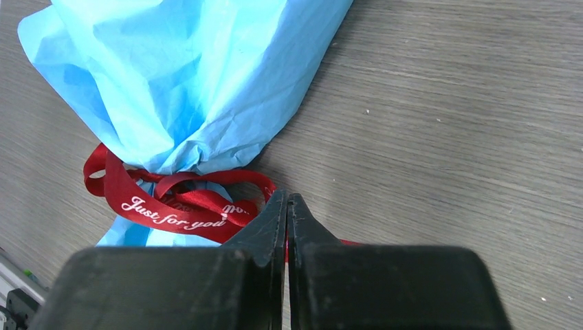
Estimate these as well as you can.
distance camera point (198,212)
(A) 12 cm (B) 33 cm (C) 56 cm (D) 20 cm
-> (D)
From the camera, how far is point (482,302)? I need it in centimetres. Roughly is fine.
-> 3 cm.
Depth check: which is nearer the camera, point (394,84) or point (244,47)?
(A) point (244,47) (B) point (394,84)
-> (A)
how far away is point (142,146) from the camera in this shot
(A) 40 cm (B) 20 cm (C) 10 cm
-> (B)
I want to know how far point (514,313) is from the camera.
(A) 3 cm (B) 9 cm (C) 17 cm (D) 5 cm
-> (C)
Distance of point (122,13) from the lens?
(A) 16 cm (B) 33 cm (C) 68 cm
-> (A)
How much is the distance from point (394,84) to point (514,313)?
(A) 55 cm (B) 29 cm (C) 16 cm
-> (C)
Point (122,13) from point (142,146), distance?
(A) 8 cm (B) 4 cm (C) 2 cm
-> (A)
